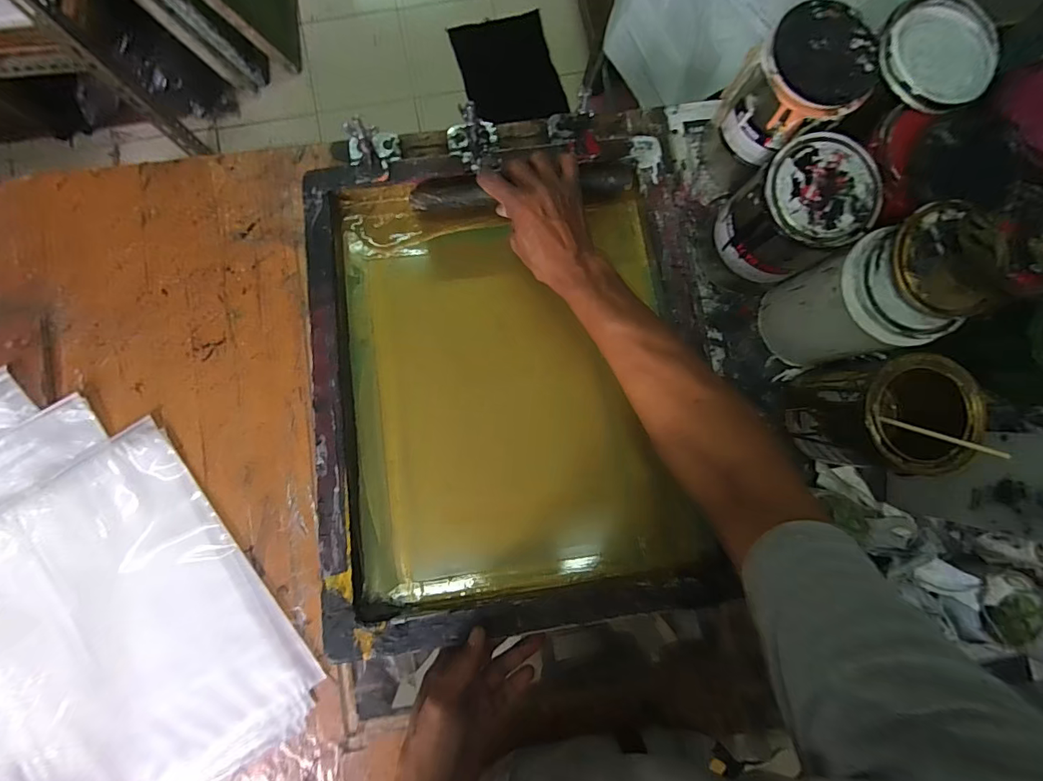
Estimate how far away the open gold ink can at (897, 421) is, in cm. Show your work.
Edge pixels: (785, 428), (987, 406)
Real size ~ 20.5 cm
Size in the image = sqrt((987 - 785)**2 + (428 - 406)**2) = 203 px
Focal length ~ 450 px
Depth = focal length * real size / size in the image = 450 * 20.5 / 203 = 45.4 cm
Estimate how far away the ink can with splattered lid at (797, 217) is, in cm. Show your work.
Edge pixels: (722, 264), (872, 156)
Real size ~ 18.4 cm
Size in the image = sqrt((872 - 722)**2 + (264 - 156)**2) = 185 px
Depth = focal length * real size / size in the image = 450 * 18.4 / 185 = 44.8 cm
